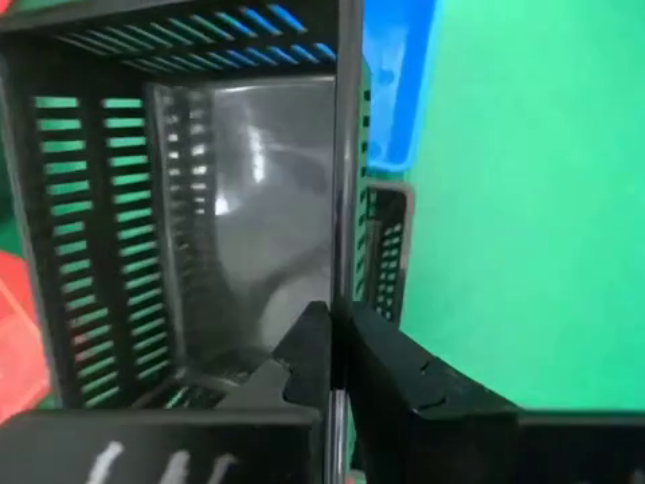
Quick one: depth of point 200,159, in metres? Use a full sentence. The range from the camera to point 200,159 is 0.167 m.
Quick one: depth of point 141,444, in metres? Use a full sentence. The range from the camera to point 141,444 is 0.034 m.
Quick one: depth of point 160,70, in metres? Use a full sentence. The range from the camera to point 160,70 is 0.149 m.
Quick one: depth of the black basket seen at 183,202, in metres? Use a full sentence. The range from the camera to the black basket seen at 183,202 is 0.174 m.
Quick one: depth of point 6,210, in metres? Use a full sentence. The range from the camera to point 6,210 is 0.298 m.
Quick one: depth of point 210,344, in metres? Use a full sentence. The range from the camera to point 210,344 is 0.187 m.
